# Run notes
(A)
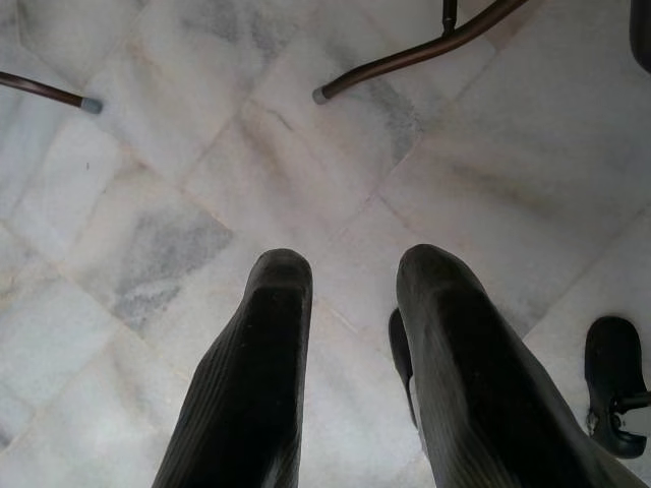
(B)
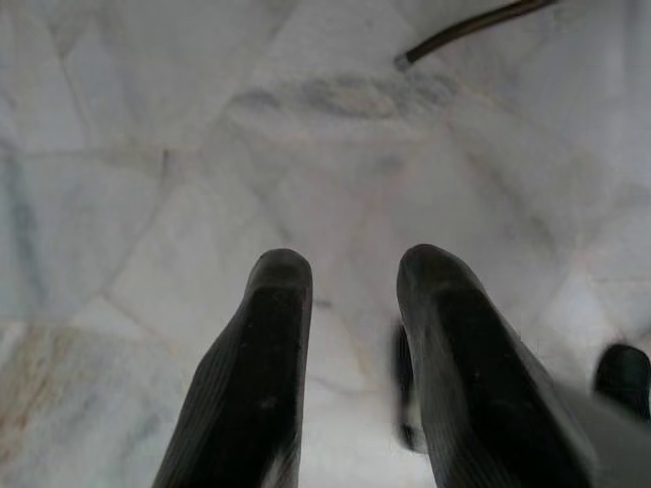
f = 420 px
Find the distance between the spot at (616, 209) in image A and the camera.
61.9 cm.
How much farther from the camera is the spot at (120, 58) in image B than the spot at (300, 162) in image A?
14.4 cm.
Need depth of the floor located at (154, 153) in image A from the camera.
72.9 cm.
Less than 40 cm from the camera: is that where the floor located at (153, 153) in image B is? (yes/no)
No.
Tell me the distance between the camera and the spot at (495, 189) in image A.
64.3 cm.
